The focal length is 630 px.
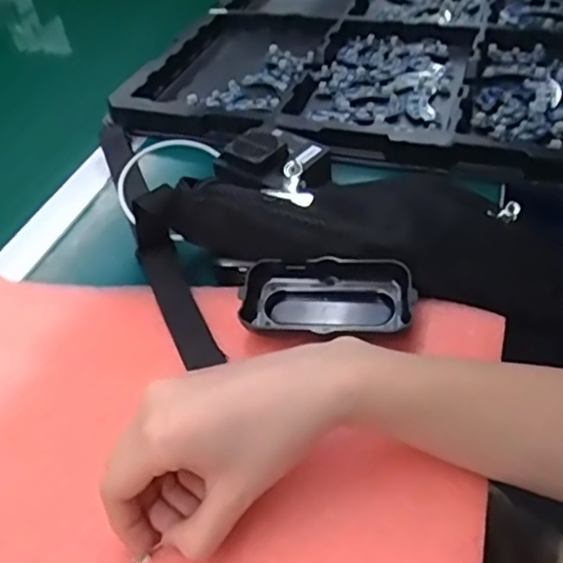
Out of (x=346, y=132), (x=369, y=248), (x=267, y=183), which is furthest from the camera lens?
(x=346, y=132)

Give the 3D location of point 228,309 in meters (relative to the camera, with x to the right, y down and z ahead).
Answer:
(-0.036, 0.019, 0.435)

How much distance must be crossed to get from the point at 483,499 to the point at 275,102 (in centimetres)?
44.0

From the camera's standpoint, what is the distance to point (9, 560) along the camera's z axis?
13.09 inches

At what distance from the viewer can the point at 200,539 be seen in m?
0.308

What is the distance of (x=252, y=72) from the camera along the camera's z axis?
722mm

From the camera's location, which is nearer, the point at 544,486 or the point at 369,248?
the point at 544,486

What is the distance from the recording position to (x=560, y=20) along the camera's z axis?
29.54 inches

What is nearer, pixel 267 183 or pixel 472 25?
pixel 267 183

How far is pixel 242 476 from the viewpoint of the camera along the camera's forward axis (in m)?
0.298

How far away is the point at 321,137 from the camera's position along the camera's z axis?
57.0cm

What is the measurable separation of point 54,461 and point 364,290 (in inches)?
8.49

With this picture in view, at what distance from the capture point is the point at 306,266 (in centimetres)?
42.7

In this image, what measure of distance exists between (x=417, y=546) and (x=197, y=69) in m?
0.603

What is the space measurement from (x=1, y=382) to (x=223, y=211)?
0.182 meters

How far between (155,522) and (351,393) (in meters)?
0.122

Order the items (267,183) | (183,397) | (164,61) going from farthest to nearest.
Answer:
(164,61)
(267,183)
(183,397)

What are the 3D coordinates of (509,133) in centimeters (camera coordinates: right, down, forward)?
(21.0, -13.6, 56.6)

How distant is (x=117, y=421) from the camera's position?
0.383 metres

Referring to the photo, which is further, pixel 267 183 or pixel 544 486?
pixel 267 183

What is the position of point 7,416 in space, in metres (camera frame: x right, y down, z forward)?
(-0.169, 0.083, 0.400)

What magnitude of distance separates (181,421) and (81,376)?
14.9cm

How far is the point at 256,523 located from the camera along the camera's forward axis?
0.338 metres
